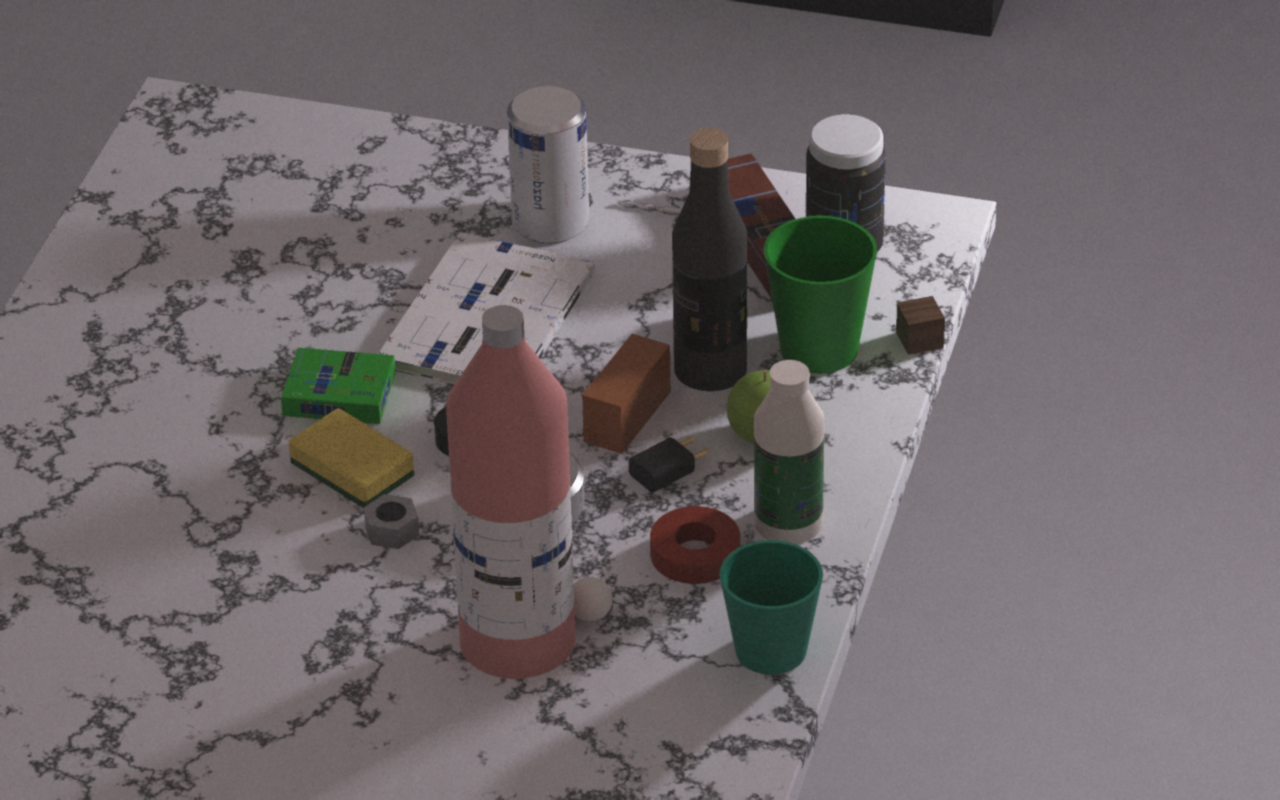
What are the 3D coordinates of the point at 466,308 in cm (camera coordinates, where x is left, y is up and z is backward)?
(14.4, 7.6, -359.3)

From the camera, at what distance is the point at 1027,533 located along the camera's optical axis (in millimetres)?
4739

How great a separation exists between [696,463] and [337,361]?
312 millimetres

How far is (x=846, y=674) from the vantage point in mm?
4569

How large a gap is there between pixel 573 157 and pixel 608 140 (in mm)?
1694

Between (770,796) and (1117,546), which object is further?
(1117,546)

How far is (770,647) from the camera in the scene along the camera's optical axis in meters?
3.24

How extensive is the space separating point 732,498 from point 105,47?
7.432ft

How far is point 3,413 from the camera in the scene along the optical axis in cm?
351.5

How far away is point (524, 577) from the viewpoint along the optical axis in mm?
3198

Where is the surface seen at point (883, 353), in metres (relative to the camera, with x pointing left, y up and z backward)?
(-0.200, 0.038, -3.557)

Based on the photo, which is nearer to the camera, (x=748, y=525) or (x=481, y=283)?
(x=748, y=525)

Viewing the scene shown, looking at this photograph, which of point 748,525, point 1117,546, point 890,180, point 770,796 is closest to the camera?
point 770,796

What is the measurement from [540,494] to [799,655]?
0.822ft

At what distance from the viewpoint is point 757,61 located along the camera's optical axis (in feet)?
17.86

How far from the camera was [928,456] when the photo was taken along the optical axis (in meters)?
4.84

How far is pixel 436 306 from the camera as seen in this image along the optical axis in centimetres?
359.6
